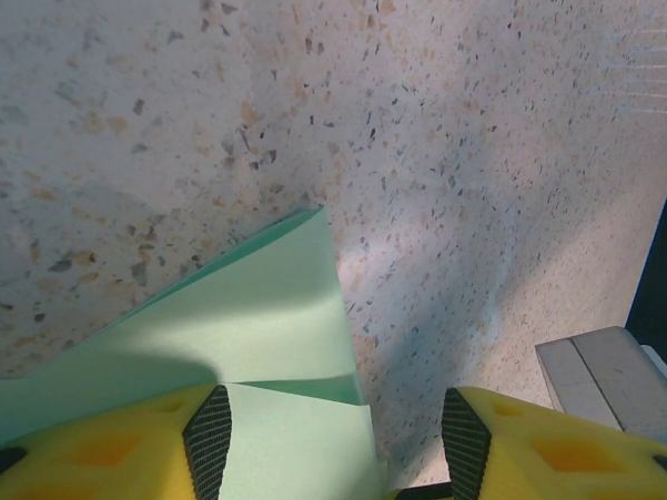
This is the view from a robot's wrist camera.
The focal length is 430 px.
what's the gap in depth from the surface at (67, 349) to the surface at (407, 288)
Report lengths in millimetres. 71
